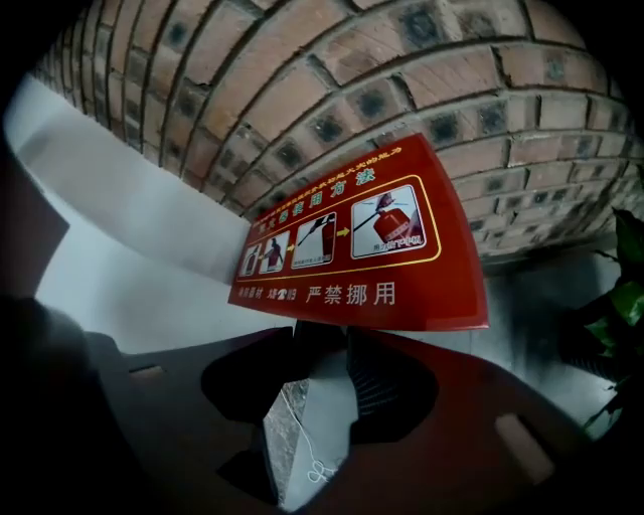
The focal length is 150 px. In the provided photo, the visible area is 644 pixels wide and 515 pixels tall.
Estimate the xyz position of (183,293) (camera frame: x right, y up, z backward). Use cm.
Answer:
(-31.8, -9.4, -27.6)

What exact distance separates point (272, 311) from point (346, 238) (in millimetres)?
126

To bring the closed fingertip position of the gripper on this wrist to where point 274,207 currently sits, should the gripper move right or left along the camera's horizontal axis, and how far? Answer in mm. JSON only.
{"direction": "left", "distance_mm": 83}

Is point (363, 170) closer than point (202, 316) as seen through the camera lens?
Yes

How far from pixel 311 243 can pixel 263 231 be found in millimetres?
147

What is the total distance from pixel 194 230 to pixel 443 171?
44.8 centimetres

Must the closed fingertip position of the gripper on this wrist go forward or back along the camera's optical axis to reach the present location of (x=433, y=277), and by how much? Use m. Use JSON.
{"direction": "back", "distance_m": 0.020}

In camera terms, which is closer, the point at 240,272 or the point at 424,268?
the point at 424,268

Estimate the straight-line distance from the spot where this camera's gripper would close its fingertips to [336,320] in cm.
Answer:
2.8

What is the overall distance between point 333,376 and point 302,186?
77.6cm

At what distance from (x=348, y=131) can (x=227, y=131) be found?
0.176m

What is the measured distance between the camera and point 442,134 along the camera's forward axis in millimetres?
128

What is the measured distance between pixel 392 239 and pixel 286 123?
0.194 m

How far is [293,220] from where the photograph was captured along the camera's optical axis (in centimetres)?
21.9

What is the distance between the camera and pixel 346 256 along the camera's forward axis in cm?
13.8

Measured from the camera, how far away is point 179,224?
0.886 ft

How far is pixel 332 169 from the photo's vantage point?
219mm

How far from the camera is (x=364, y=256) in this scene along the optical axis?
0.126 m

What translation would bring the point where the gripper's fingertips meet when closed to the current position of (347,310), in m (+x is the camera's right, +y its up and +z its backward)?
(0.029, 0.005, -0.015)

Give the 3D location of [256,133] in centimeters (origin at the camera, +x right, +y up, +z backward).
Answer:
(-9.2, 17.0, -17.5)

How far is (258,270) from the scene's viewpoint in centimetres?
24.0

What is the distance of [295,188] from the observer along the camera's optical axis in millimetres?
269

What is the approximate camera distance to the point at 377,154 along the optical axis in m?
0.152

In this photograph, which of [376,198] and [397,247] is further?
[376,198]

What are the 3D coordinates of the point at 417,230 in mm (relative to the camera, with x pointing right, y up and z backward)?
(72, 16, -103)

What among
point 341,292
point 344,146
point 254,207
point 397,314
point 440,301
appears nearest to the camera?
point 440,301

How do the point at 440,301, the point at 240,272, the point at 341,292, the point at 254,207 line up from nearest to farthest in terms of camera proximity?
the point at 440,301
the point at 341,292
the point at 240,272
the point at 254,207
